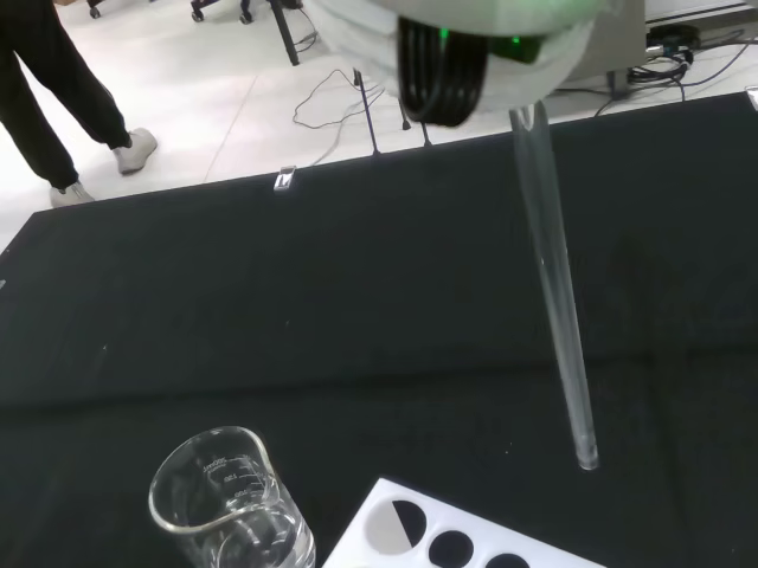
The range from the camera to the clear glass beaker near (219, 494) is 45.0 cm.
